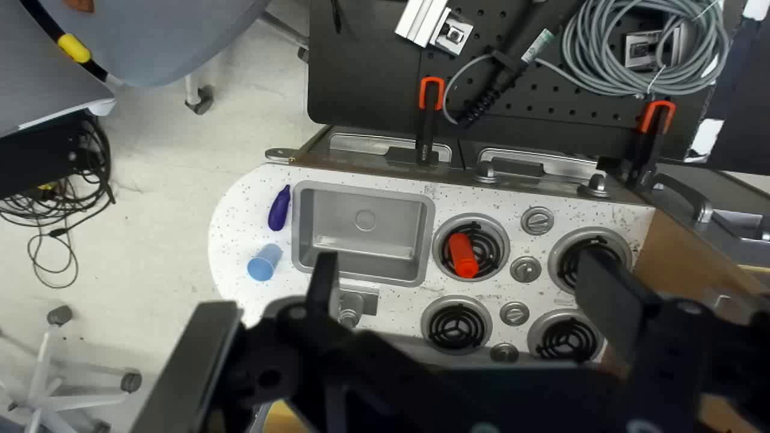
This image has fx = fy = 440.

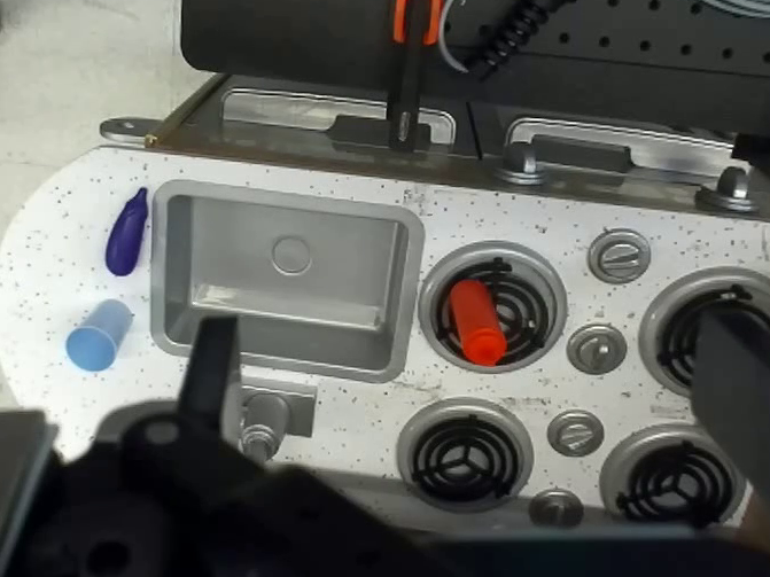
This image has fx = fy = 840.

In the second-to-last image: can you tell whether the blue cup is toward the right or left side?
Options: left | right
left
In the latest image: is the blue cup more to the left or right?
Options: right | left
left
